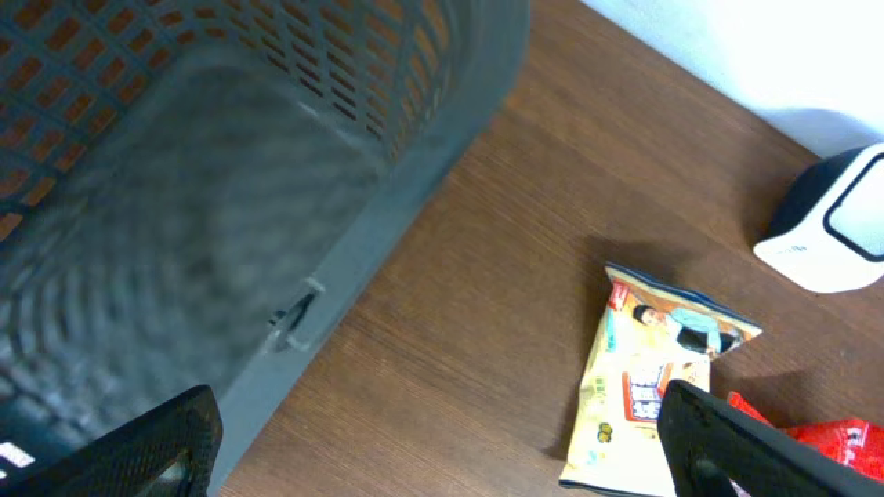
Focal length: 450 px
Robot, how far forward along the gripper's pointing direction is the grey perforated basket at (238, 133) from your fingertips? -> About 32.8 cm.
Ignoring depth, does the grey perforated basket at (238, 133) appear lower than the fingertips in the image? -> No.
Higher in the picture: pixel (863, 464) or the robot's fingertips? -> The robot's fingertips.
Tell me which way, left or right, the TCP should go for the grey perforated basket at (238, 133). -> Left.
